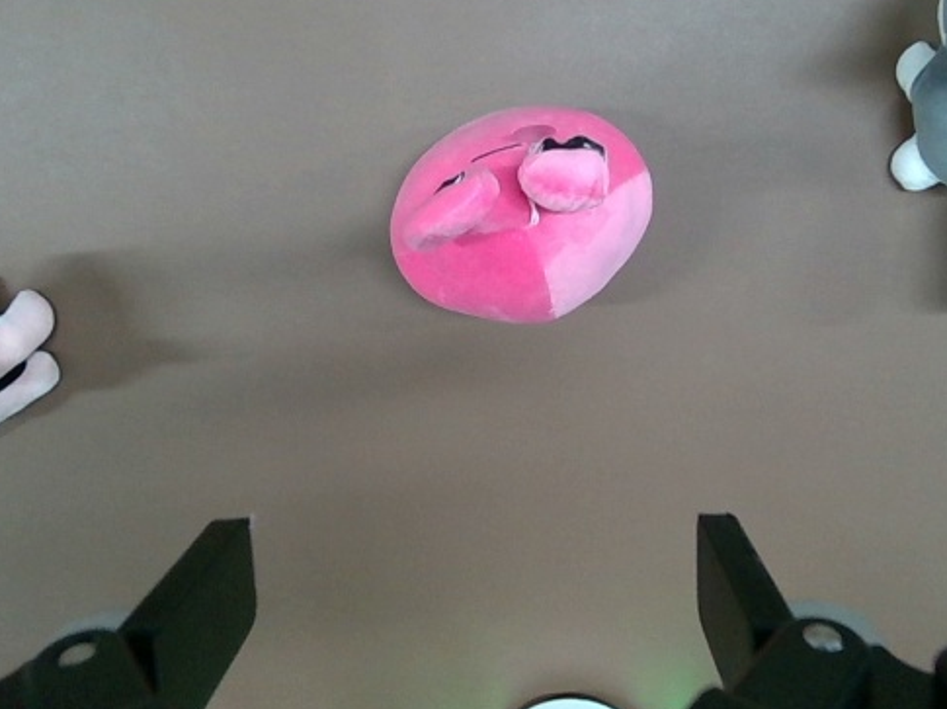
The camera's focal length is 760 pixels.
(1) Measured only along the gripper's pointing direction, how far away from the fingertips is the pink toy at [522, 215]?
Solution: 29.8 centimetres
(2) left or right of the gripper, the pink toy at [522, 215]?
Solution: right
